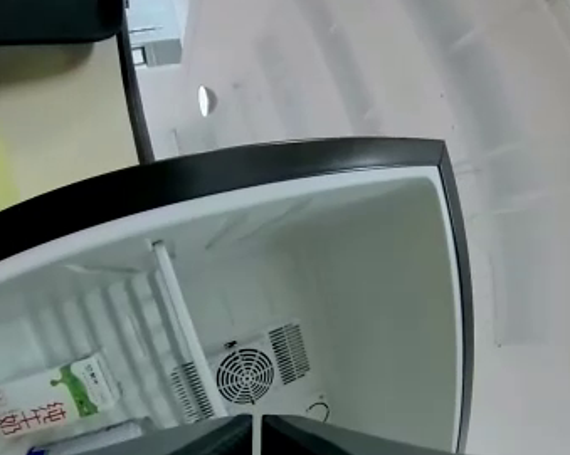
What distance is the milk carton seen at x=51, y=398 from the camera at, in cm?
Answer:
Approximately 12 cm.
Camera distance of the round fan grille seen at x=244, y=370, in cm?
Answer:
Looks like 30 cm.
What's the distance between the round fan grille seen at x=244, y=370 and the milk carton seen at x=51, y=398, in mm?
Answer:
The distance is about 229 mm.
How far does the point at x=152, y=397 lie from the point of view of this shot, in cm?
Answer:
Maybe 25 cm.
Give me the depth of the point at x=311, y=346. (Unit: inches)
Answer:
The depth is 14 in.
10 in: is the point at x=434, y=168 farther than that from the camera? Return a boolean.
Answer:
false
